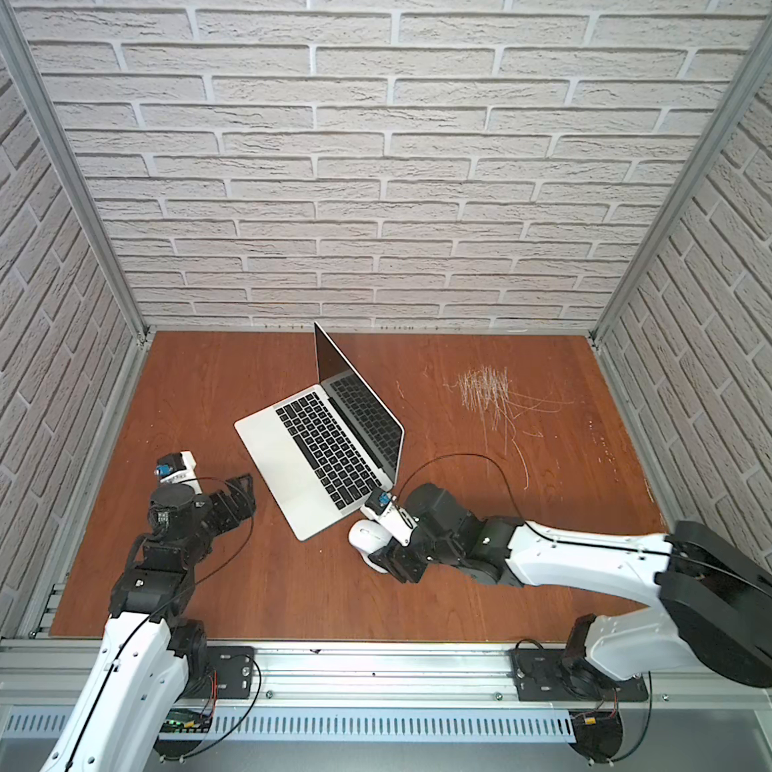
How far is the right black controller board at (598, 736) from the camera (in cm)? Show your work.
Endpoints: (572, 736), (623, 736)
Real size: about 7.4 cm
Size in the image = 623 - 572 = 51 px
Focal length: about 480 px
Distance = focal length * real size / size in the image = 480 * 7.4 / 51 = 69.6 cm
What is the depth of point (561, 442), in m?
1.033
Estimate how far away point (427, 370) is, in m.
1.155
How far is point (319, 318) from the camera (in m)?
1.242
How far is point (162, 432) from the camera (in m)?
1.042
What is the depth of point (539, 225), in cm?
104.0
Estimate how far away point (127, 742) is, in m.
0.535
